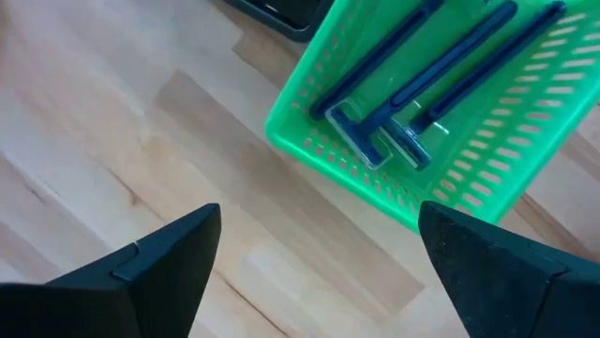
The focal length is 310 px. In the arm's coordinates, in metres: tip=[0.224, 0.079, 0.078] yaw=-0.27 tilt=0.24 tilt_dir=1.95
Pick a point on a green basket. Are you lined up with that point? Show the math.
Green basket: at (511, 123)
Where the gripper would land: (337, 175)
Offset right in the image ≈ 0.090 m
Offset up in the image ≈ 0.034 m
Image right, in the arm's axes = (cos(yaw), sin(yaw)) = (cos(-0.27), sin(-0.27)) = (0.964, -0.267)
Image up, in the arm's axes = (-sin(yaw), cos(yaw)) = (0.267, 0.964)
Move = offset right × image right + offset up × image up = 0.090 × (0.964, -0.267) + 0.034 × (0.267, 0.964) = (0.096, 0.009) m
Goal = tip + move = (0.224, 0.079) + (0.096, 0.009) = (0.320, 0.088) m
Distance to move = √(0.096² + 0.009²) = 0.096 m
Lined up (within 0.02 m)? 0.096 ≥ 0.02, so no
